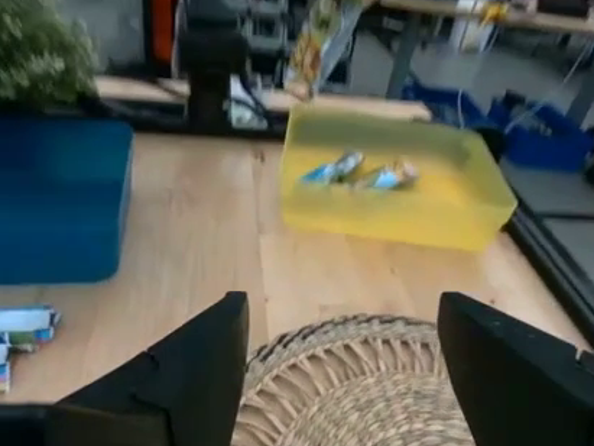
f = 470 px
Between the point at (577, 164) and the point at (78, 167), the one closer to the camera is the point at (78, 167).
Measured from the camera, the point at (555, 258) is 50.1 cm away.
Between the point at (15, 203) and the point at (515, 93), the one closer to the camera is the point at (15, 203).
Between the point at (544, 68) and the point at (214, 430), the greater distance from the camera belongs to the point at (544, 68).
